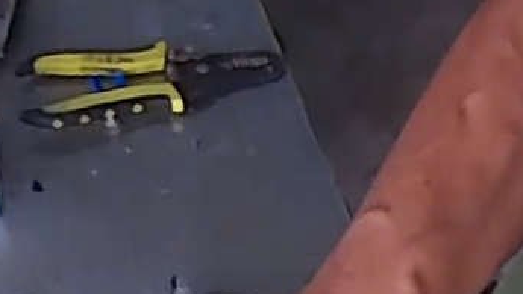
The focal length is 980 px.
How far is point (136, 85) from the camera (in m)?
0.634
